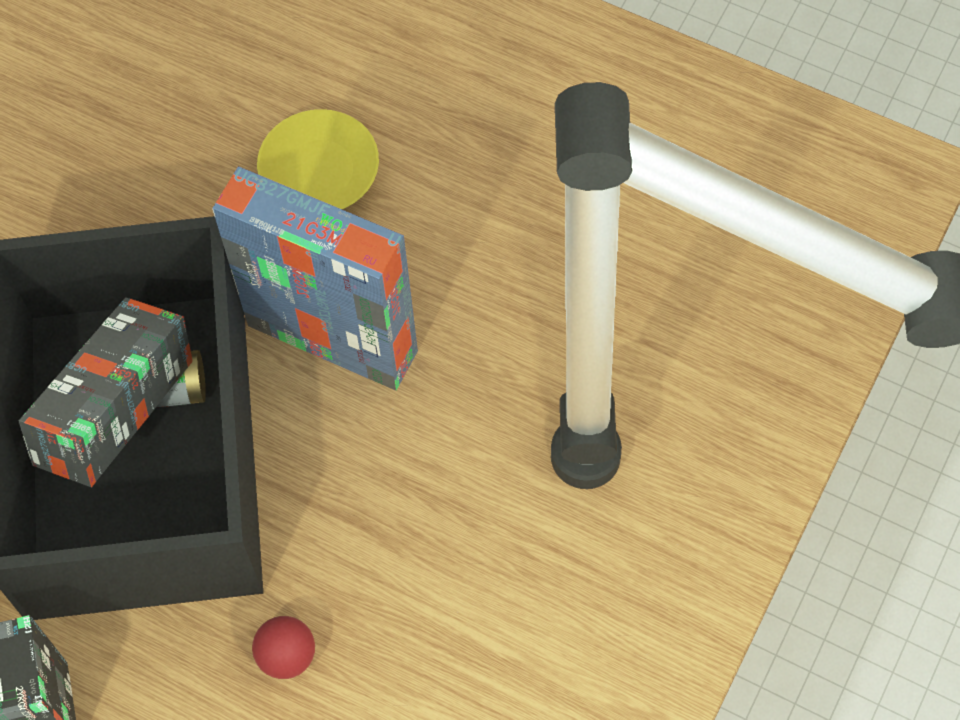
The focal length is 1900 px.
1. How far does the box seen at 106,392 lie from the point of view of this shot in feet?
6.6 feet
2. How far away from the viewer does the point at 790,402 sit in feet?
7.1 feet
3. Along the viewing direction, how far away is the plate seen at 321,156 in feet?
7.6 feet
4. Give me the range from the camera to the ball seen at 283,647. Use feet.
6.5 feet
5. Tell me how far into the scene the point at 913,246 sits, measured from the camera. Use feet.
7.3 feet
